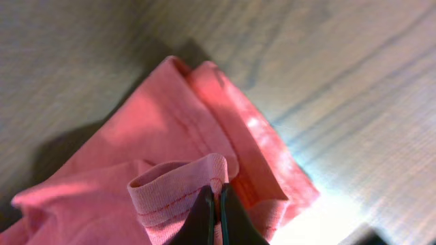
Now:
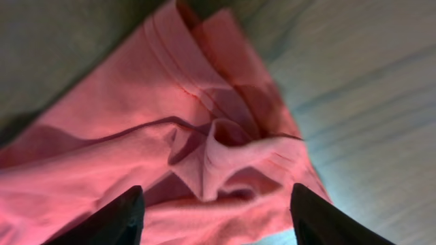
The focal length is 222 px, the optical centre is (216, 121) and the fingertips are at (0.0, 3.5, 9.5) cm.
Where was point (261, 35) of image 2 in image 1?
[238, 72]
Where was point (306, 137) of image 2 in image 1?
[287, 142]
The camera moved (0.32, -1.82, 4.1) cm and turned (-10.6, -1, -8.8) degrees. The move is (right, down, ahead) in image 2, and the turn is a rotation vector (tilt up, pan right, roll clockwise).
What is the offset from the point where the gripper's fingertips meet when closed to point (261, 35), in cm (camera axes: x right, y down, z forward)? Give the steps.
Match in image 1: (238, 72)
Lens distortion: small
With the camera's turn undone = (238, 72) rotated by (10.6, 1, 8.8) degrees = (254, 31)
Shift in x = 254 - 261 = -7 px, too small to triangulate
Depth by eye ≈ 11.7 cm
Right of the camera = (x - centre x) · depth / focal length = (261 - 216) · 11.7 / 222 = 2.4 cm
Down from the camera = (y - centre y) · depth / focal length = (35 - 121) · 11.7 / 222 = -4.5 cm
From the fingertips = (right, down, depth) - fingertips = (2.4, -4.5, 11.7) - (0.0, 3.5, 9.5) = (2.4, -8.0, 2.2) cm
Between the fingers? no
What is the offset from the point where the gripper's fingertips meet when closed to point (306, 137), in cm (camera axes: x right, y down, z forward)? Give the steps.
Match in image 1: (287, 142)
Lens distortion: small
With the camera's turn undone = (287, 142) rotated by (10.6, 1, 8.8) degrees = (290, 112)
Shift in y = 112 - 137 = -25 px
Pixels from centre = 112 - 121 = -9 px
Depth = (focal length · move down - pixels from centre · move ahead) / shift = (222 · (-1.82) - (-9) · 4.1) / (-25) = (-404.04 - (-36.9)) / (-25) = -367.14 / (-25) = 14.7 cm
Right of the camera = (x - centre x) · depth / focal length = (306 - 216) · 14.7 / 222 = 6.0 cm
Down from the camera = (y - centre y) · depth / focal length = (137 - 121) · 14.7 / 222 = 1.1 cm
From the fingertips = (right, down, depth) - fingertips = (6.0, 1.1, 14.7) - (0.0, 3.5, 9.5) = (6.0, -2.4, 5.2) cm
Between the fingers? no
